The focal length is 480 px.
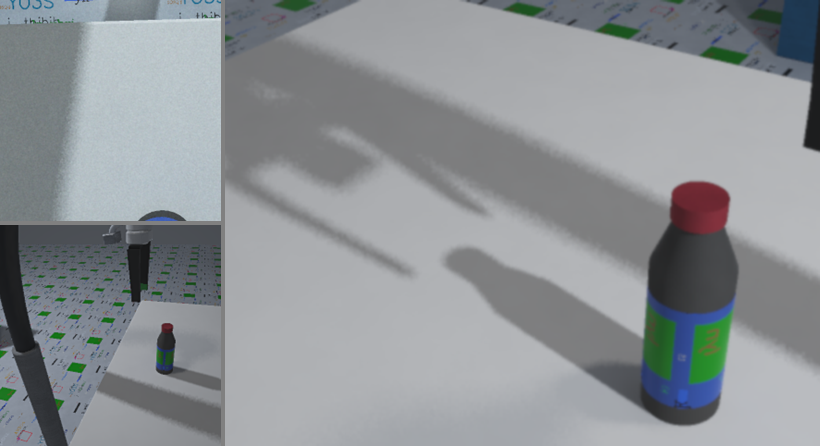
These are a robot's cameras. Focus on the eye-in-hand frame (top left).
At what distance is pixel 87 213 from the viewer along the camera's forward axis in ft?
1.176

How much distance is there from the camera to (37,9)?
1024 mm

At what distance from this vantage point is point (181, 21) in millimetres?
333

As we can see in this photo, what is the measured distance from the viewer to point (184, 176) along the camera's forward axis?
0.345 metres

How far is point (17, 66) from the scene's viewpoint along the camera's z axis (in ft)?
1.158

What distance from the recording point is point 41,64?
350 mm
